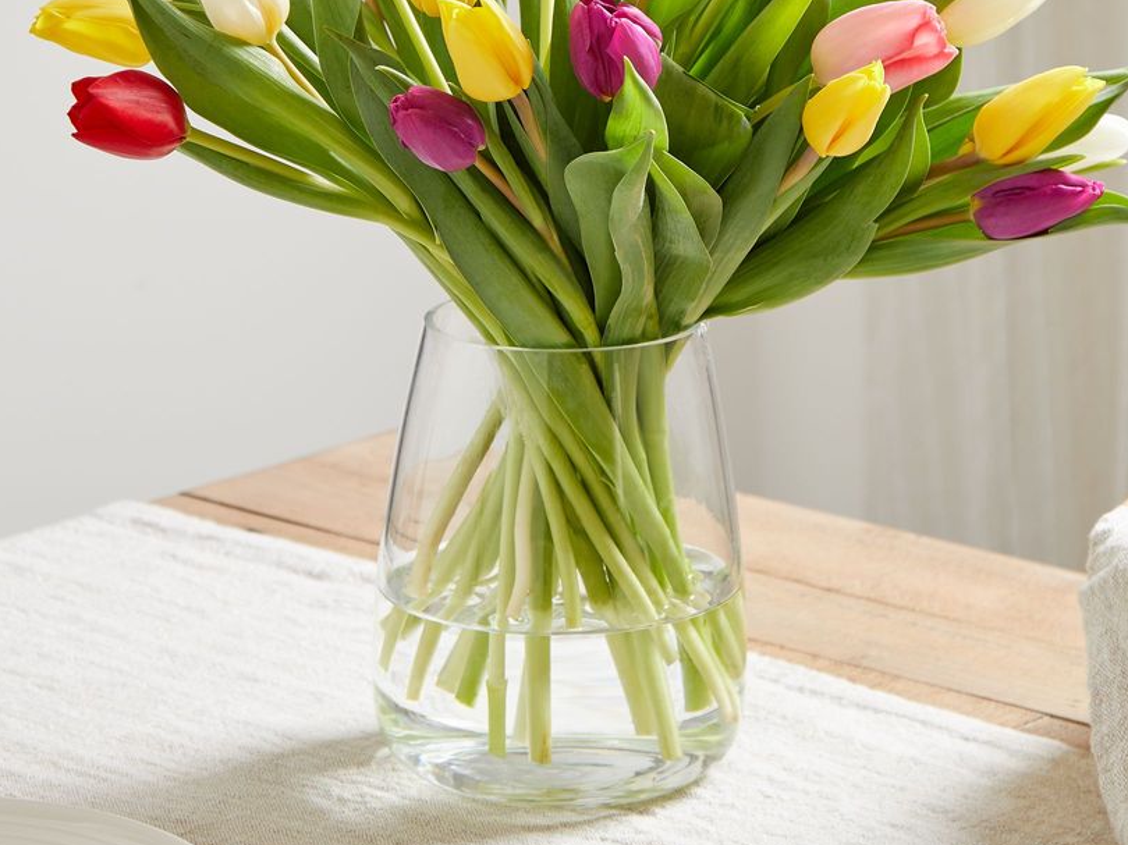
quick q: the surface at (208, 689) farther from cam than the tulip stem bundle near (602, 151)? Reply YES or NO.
YES

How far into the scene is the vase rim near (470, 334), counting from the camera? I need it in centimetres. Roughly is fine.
115 centimetres

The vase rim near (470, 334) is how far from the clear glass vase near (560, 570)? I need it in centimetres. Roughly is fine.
10 centimetres

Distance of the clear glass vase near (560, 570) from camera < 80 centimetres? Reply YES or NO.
NO

